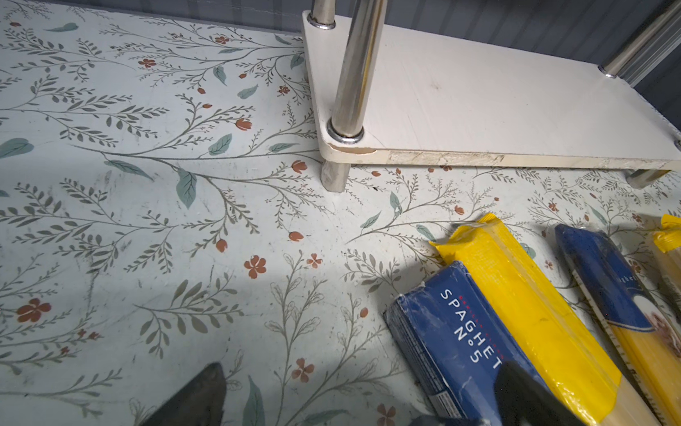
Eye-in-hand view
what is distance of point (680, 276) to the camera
26.8 cm
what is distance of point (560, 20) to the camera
50.5 cm
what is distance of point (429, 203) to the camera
28.8 cm
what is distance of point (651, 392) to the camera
19.8 cm
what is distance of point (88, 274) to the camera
19.8 cm
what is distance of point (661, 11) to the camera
32.3 cm
